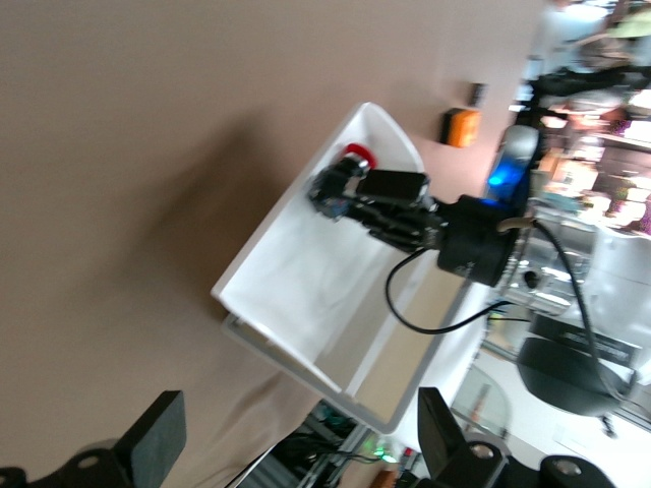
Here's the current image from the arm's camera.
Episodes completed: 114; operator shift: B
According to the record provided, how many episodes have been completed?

114 episodes

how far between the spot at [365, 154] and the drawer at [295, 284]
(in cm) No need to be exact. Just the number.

16

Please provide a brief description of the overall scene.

A black robotic arm with a glowing blue light reaches over an open white drawer-like container beside a plain beige surface. Dark gripper fingers are visible along the lower edge, and the background at the upper right is blurred and cluttered.

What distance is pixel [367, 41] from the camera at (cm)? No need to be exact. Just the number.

61

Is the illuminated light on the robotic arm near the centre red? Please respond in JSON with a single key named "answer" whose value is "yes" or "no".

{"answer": "no"}

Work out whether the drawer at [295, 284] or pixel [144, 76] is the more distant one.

drawer at [295, 284]

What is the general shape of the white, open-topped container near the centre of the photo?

A rectangular box

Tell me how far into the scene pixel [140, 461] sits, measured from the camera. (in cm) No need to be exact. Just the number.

12

